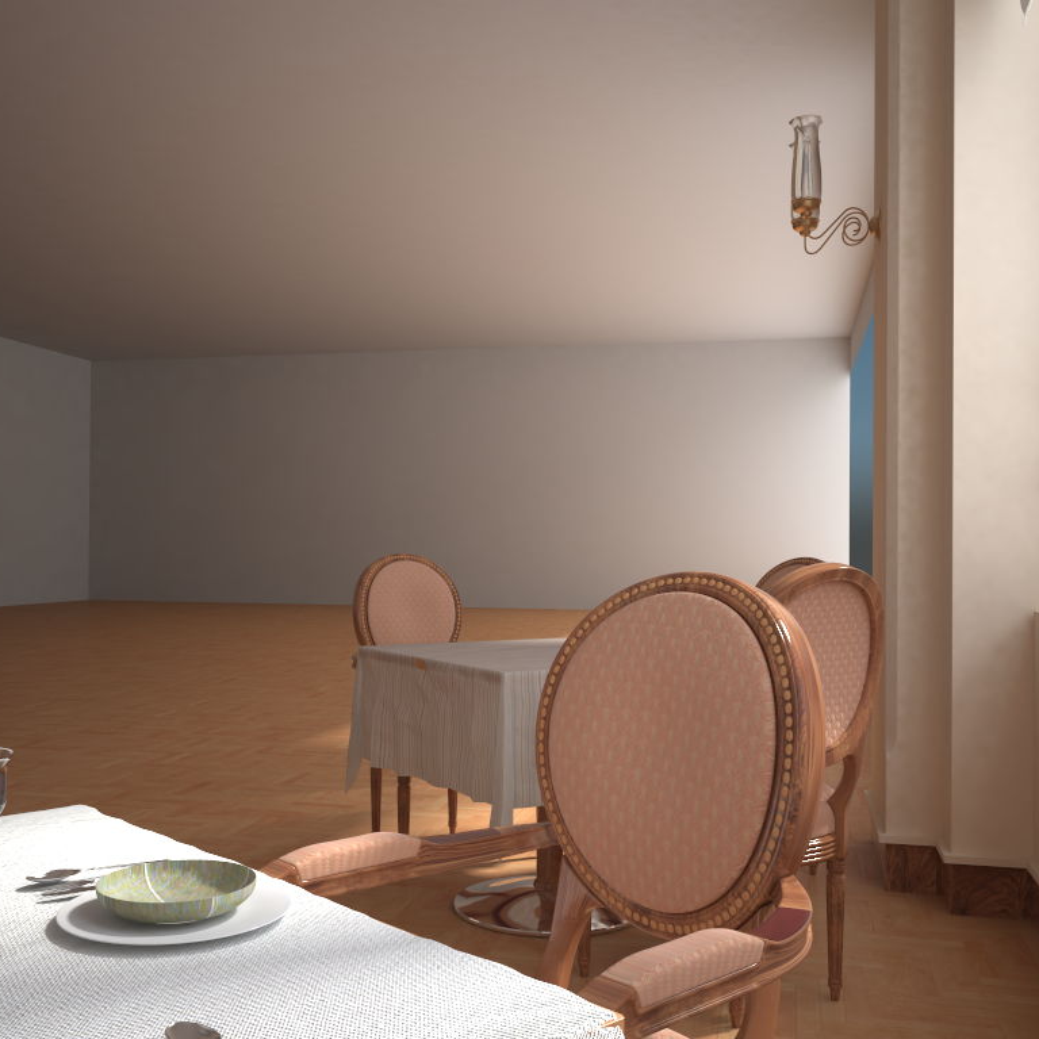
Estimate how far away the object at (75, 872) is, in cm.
101.2
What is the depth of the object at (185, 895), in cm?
90.2
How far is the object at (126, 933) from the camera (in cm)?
90.3
